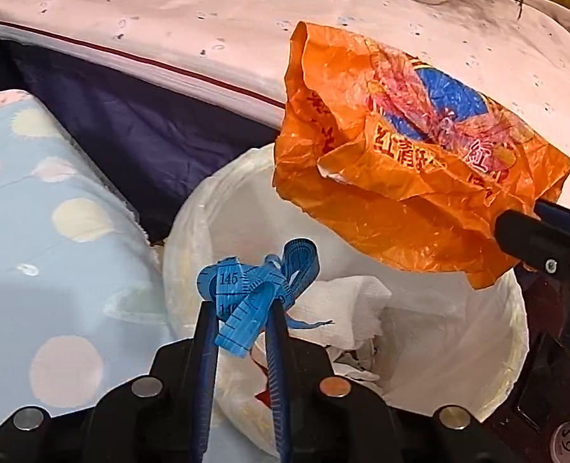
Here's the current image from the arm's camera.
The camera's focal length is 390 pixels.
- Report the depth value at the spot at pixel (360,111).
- ~13.3cm.
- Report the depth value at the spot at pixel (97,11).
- ~36.0cm.
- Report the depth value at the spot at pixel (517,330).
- ~23.6cm.
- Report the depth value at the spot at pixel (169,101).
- ~57.2cm.
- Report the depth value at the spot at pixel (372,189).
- ~13.2cm.
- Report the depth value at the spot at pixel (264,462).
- ~18.5cm.
